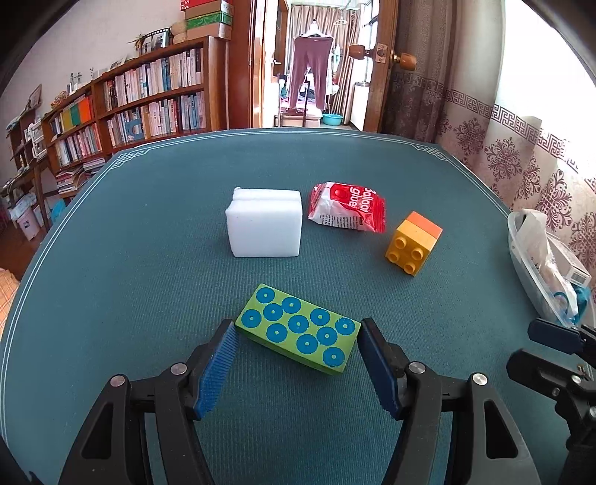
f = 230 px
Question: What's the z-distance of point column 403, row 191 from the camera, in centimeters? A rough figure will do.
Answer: Approx. 26 cm.

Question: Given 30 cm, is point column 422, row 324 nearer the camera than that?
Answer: Yes.

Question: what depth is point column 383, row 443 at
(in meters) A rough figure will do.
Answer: Approx. 0.09 m.

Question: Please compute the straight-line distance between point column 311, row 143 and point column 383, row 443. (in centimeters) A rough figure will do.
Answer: Approx. 39 cm.

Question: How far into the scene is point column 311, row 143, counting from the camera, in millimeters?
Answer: Approx. 349 mm.

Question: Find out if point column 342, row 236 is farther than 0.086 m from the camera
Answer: Yes.

